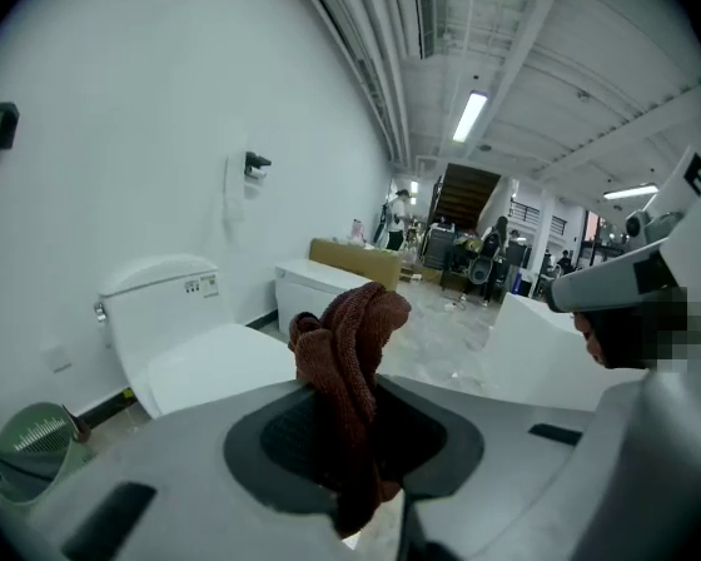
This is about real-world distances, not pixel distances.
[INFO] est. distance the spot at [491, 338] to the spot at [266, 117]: 231 cm
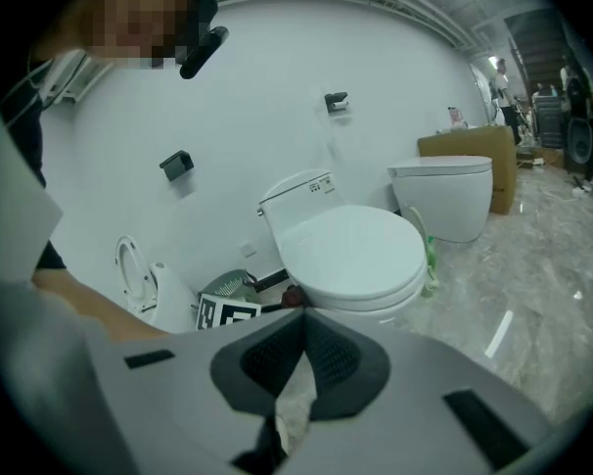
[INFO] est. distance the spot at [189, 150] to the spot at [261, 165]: 50 cm
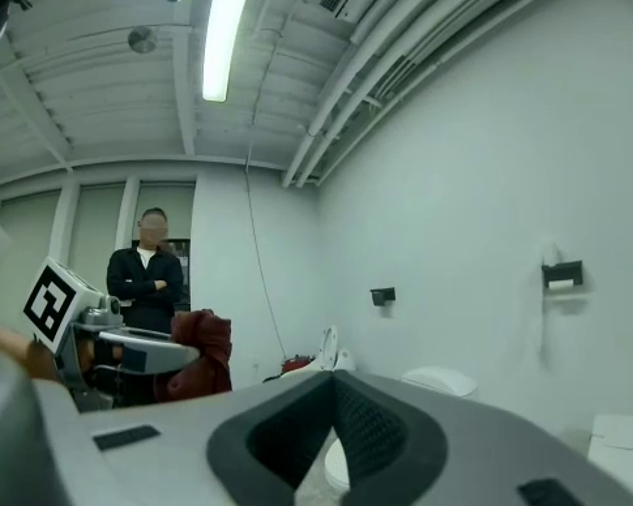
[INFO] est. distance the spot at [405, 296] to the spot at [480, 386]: 76 cm
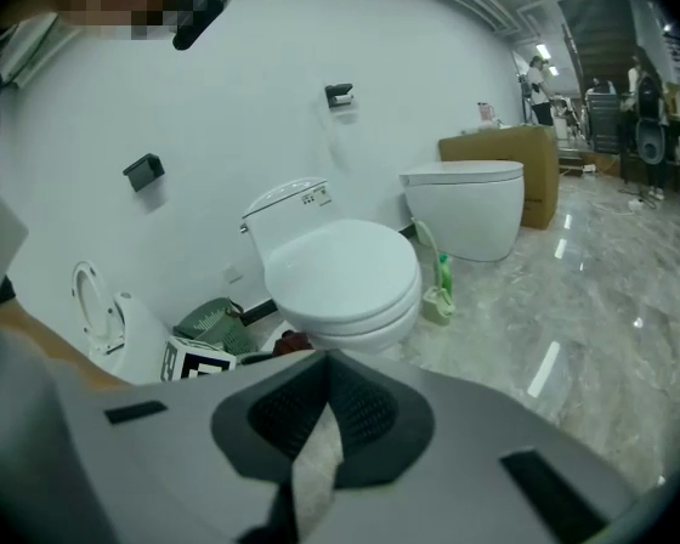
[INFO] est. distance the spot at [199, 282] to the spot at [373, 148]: 137 cm
